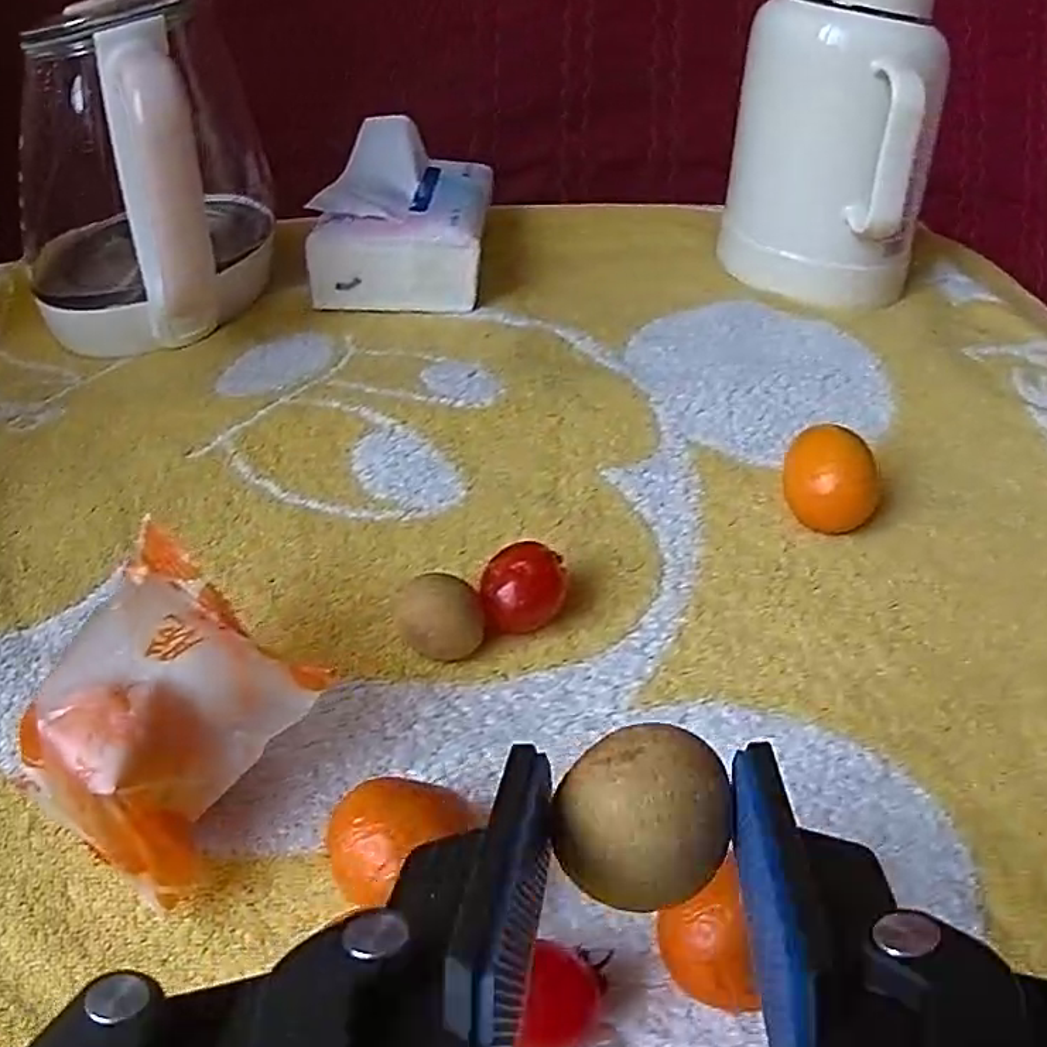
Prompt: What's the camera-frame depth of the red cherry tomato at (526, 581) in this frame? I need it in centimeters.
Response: Approximately 27.2 centimeters

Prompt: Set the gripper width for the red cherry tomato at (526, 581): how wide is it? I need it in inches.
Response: Approximately 1.1 inches

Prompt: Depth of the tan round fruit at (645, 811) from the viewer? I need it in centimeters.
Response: Approximately 11.3 centimeters

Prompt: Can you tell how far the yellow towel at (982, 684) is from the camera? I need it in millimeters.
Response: Approximately 281 millimeters

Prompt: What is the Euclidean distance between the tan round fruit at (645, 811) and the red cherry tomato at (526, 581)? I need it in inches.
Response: Approximately 6.5 inches

